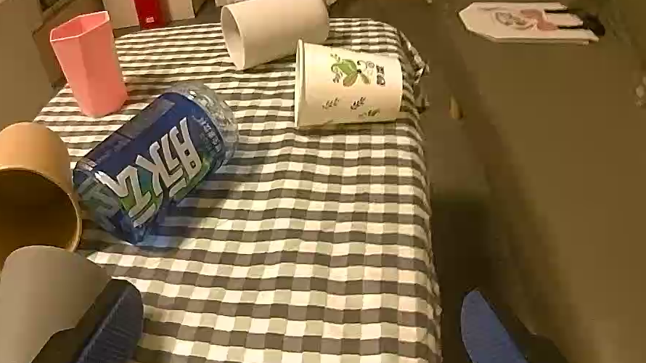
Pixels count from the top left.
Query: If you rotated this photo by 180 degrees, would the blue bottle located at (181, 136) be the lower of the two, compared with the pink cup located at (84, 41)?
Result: no
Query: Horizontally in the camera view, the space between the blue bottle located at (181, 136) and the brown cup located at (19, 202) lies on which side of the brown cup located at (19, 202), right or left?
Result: right
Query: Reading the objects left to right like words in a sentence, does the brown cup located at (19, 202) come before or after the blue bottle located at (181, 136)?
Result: before
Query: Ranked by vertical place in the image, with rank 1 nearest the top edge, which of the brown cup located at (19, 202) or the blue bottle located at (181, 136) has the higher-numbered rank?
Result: the brown cup
